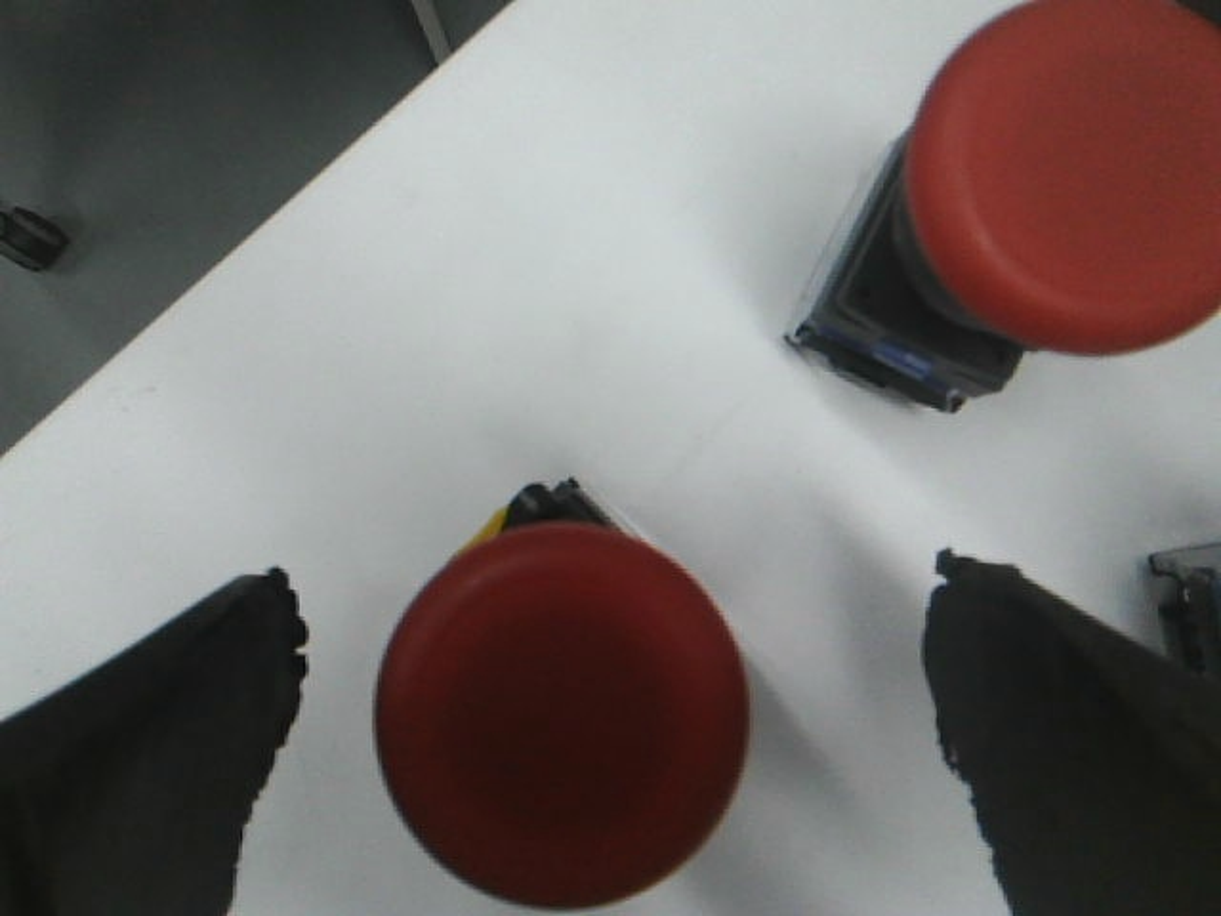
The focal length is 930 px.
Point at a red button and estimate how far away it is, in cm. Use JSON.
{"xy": [561, 687], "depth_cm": 9.5}
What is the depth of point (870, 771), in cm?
16.7
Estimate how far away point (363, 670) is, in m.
0.169
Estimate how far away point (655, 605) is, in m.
0.095
